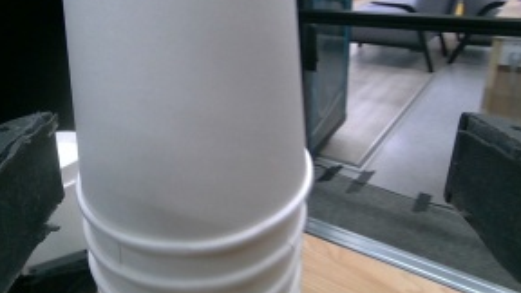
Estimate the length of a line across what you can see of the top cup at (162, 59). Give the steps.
True span ≈ 6.8 cm
Edges: (70, 68), (297, 48)
Span in pixels = √((297 - 70)² + (68 - 48)²) = 228 px
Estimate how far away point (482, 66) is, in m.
3.065
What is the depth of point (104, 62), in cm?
10.6
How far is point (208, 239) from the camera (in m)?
0.115
